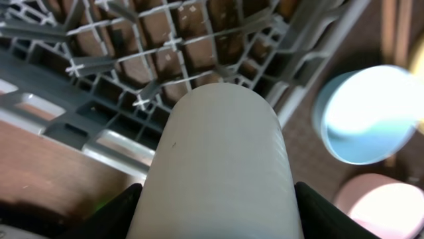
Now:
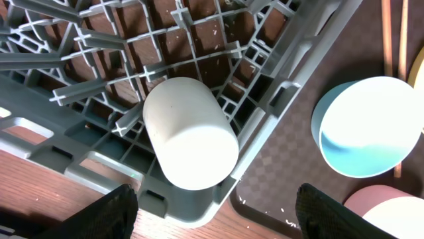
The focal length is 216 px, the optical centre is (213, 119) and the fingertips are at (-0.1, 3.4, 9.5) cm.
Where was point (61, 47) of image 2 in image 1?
[68, 20]
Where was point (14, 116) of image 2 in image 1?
[23, 91]
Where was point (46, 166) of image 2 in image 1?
[62, 143]
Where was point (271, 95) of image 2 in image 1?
[293, 69]
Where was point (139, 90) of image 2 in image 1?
[151, 69]
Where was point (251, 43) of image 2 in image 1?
[267, 19]
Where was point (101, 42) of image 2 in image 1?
[119, 11]
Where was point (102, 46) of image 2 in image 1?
[118, 17]
